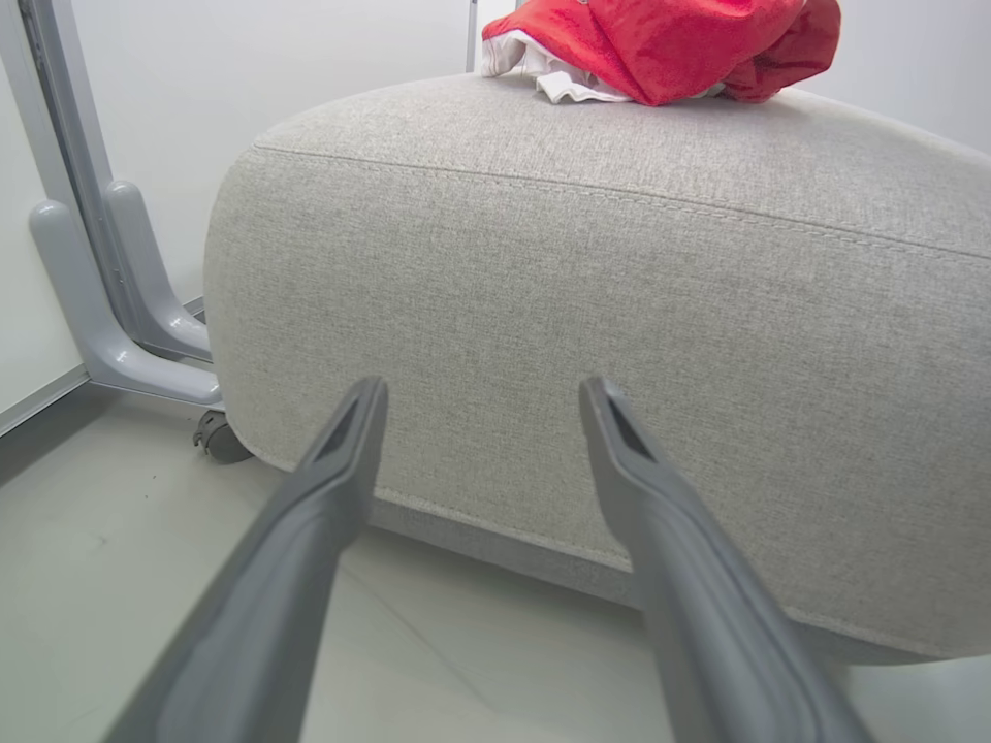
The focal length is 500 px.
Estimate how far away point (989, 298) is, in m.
0.20
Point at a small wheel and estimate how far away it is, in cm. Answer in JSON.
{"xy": [216, 438], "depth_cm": 49.7}
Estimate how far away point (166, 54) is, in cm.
51.2
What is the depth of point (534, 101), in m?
0.30
